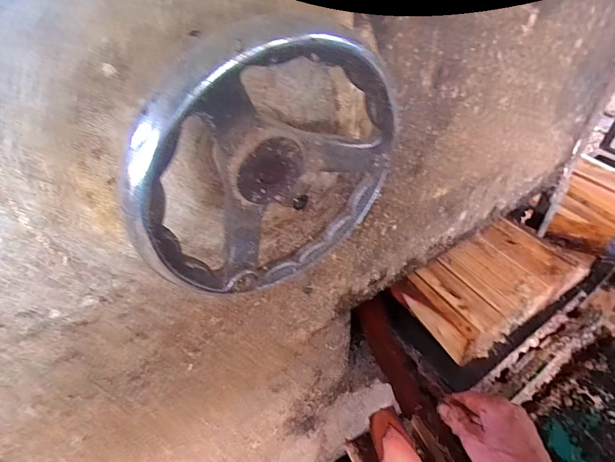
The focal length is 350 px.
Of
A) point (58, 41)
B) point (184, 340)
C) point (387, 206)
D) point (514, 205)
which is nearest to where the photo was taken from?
point (58, 41)

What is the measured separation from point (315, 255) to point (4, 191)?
0.180 meters

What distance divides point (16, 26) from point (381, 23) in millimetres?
198

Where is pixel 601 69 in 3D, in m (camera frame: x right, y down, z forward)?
(0.378, -0.207, 0.446)

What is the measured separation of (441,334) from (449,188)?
21.3cm

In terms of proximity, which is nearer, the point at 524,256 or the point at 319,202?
the point at 319,202

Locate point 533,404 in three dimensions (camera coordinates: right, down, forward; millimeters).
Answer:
(314, 240, 481)

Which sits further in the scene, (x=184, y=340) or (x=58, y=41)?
(x=184, y=340)

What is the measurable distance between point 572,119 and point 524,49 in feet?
0.767

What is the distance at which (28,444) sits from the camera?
28.5 centimetres

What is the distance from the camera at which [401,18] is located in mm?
238

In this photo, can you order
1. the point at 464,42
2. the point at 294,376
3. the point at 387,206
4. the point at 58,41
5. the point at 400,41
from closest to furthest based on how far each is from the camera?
the point at 58,41
the point at 400,41
the point at 464,42
the point at 387,206
the point at 294,376

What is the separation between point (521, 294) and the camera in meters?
0.485

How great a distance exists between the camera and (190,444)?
44.3cm

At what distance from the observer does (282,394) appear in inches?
20.22

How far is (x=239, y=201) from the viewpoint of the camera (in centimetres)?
21.4

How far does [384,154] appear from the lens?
0.744 feet

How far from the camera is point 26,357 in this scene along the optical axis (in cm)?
23.7

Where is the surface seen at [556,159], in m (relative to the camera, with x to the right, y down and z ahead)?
(0.393, -0.113, 0.547)

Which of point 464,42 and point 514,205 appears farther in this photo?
point 514,205

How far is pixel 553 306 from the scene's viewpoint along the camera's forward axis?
0.545 meters

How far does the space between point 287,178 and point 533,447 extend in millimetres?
340

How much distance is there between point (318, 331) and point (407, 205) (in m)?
0.200
